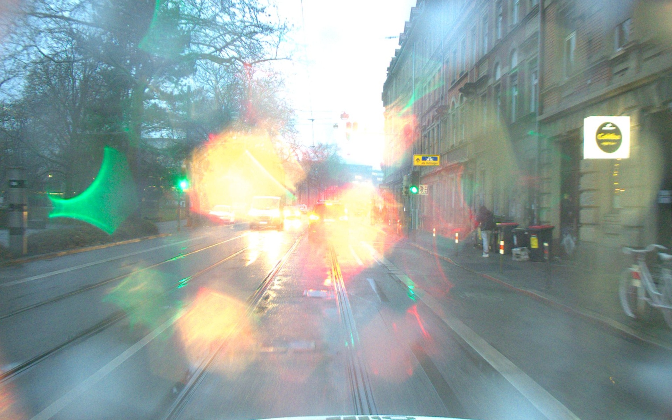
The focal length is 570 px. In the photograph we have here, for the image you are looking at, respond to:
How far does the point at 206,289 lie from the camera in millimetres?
10188

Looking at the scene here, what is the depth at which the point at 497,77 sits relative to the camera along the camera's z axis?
23669 millimetres

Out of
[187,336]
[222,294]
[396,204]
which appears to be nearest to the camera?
[187,336]

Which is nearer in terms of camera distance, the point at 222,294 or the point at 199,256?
the point at 222,294

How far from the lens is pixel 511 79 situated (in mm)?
21676

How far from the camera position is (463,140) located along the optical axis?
93.7 ft

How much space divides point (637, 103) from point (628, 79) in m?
0.54

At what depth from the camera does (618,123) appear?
1286 cm

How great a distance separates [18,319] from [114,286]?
3007 mm

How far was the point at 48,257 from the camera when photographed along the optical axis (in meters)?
15.5

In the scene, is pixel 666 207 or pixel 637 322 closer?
pixel 637 322

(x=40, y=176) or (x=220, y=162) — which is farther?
(x=220, y=162)

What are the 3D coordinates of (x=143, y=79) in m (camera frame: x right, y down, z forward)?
(-8.42, -5.14, 24.06)

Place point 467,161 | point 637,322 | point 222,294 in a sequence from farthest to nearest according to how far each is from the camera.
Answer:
point 467,161 → point 222,294 → point 637,322

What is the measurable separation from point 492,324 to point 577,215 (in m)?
9.86

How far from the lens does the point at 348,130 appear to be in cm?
2869

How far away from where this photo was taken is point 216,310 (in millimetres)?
8232

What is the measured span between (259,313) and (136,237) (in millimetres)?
16791

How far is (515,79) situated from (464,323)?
15727mm

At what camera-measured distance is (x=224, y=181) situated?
71.1 meters

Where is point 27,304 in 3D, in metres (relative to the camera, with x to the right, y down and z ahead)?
(-4.71, 1.40, 8.48)

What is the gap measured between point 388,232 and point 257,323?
21.7 m

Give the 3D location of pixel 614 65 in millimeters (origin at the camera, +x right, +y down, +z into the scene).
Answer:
(6777, -3351, 14050)
